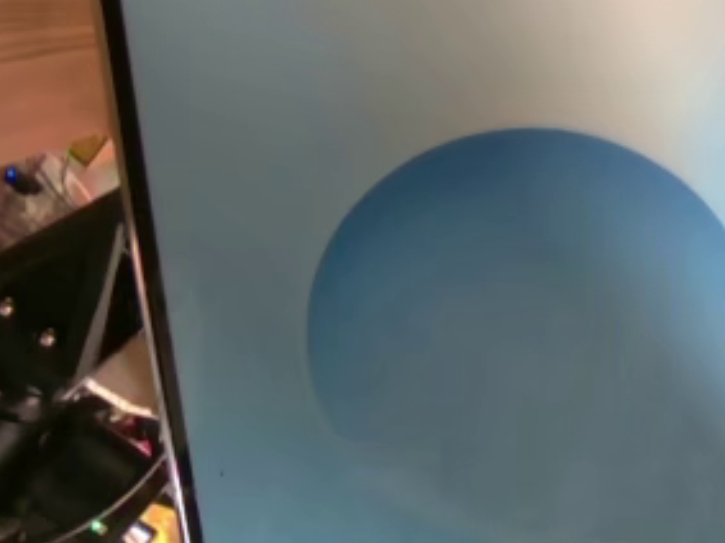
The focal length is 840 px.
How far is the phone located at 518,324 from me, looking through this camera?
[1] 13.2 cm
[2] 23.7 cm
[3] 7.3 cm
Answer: 3
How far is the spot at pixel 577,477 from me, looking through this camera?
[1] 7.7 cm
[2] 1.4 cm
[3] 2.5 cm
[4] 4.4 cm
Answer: 1
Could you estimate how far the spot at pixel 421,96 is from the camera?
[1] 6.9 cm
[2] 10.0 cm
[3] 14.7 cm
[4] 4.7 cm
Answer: 1
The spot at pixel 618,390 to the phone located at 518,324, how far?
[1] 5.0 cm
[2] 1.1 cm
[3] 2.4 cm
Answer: 2
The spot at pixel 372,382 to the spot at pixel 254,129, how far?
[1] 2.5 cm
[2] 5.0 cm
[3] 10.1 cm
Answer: 1
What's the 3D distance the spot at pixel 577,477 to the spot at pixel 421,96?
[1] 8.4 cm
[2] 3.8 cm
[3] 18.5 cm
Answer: 2
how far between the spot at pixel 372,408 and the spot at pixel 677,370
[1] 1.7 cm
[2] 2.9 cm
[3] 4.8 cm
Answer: 2
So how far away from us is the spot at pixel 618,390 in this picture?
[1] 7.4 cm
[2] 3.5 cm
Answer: 1
